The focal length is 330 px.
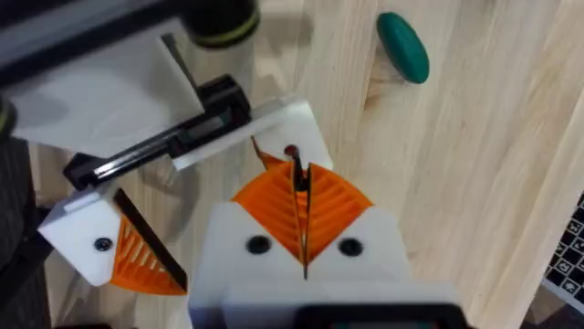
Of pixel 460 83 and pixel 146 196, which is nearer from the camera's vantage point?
pixel 146 196

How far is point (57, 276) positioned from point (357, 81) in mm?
427

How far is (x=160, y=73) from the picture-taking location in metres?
0.121

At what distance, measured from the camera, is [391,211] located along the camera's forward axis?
47.1cm

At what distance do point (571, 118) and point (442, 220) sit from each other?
235 mm

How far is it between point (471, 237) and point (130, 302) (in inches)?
19.75

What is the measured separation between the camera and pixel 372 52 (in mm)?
384

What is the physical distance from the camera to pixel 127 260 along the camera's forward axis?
8.64 inches

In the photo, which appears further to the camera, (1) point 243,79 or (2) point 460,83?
(2) point 460,83

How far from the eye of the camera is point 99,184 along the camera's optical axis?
200 millimetres

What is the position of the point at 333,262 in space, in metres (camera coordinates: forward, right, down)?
(0.133, 0.015, 0.041)

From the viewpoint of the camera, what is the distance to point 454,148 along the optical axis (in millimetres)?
456

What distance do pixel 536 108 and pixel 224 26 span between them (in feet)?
1.712

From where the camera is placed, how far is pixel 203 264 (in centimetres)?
13.1

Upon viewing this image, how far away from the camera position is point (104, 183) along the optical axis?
0.203 metres

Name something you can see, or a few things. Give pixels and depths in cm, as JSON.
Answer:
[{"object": "vegetable", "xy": [403, 46], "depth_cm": 36.4}, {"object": "screw", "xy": [292, 152], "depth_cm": 21.4}]

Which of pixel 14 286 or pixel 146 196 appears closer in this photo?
pixel 14 286

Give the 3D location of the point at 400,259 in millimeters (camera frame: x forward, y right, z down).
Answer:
(134, 42, 40)
